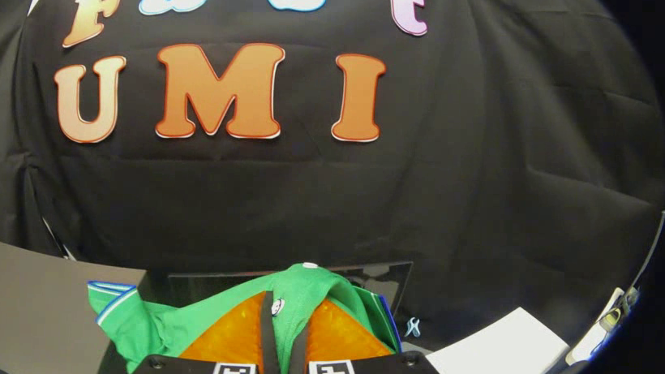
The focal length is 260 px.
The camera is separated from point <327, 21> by 69.4 centimeters.
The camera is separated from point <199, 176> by 71.6 centimeters.
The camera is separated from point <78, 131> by 51.2 centimeters.
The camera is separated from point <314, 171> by 83.4 centimeters.
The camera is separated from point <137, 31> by 49.0 centimeters.
